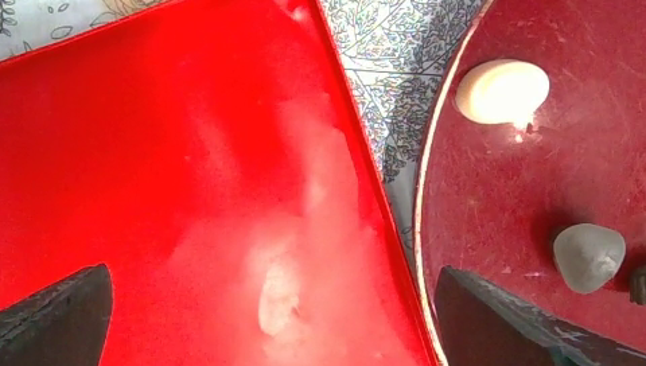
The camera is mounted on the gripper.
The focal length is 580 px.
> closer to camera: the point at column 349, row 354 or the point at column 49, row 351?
The point at column 49, row 351
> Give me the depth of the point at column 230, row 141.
Roughly 0.242 meters
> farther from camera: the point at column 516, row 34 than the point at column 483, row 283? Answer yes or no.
Yes
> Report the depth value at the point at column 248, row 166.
Roughly 0.246 meters
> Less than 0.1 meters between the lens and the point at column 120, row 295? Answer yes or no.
No
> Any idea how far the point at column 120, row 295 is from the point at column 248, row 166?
Roughly 0.079 meters
